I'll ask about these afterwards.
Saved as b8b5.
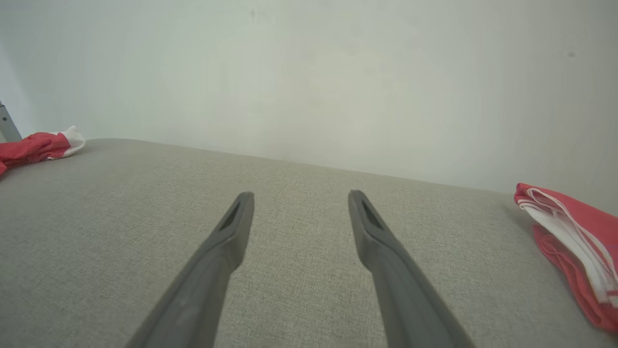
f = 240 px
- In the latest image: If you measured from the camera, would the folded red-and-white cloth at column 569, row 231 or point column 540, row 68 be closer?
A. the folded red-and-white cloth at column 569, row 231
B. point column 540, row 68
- A
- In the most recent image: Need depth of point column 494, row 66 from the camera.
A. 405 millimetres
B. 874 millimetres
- A
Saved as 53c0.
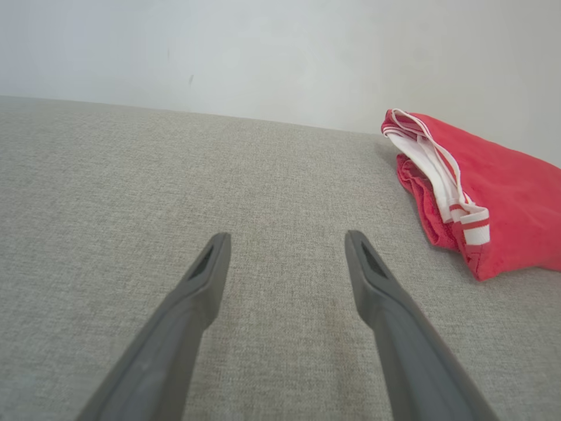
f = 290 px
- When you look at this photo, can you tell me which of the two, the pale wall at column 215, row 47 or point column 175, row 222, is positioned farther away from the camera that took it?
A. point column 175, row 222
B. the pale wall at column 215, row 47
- B
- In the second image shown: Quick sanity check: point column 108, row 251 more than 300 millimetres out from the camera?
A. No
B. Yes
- A
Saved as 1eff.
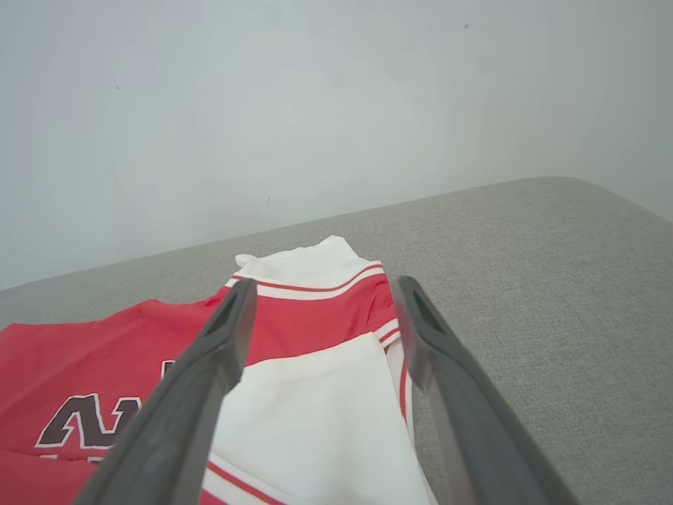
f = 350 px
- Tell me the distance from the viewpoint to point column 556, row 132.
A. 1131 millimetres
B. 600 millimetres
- B
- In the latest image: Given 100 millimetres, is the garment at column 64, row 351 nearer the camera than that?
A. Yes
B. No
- B
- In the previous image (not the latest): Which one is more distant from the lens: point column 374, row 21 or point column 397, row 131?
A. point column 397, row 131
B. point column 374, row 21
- B
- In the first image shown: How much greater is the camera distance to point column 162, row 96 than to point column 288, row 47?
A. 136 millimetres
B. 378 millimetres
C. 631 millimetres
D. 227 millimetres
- A
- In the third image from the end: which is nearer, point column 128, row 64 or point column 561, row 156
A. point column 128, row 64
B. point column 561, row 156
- B
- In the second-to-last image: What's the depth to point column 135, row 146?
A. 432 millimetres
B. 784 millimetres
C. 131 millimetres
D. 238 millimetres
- D
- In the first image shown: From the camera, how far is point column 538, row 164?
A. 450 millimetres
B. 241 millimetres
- A
